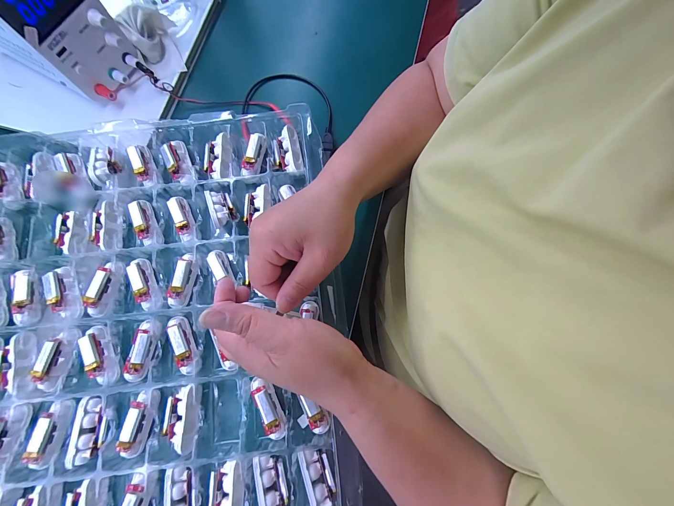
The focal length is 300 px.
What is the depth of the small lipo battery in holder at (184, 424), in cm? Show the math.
Endpoints: (192, 384), (179, 454)
Physical size ≈ 7.1 cm
Size in pixels = √((192 − 179)² + (454 − 384)²) = 71 px
Distance = focal length × physical size / size in pixels = 300 × 7.1 / 71 = 30.0 cm
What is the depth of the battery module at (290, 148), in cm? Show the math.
Endpoints: (285, 124), (292, 171)
Physical size ≈ 5.8 cm
Size in pixels = √((292 − 285)² + (171 − 124)²) = 48 px
Distance = focal length × physical size / size in pixels = 300 × 5.8 / 48 = 36.2 cm
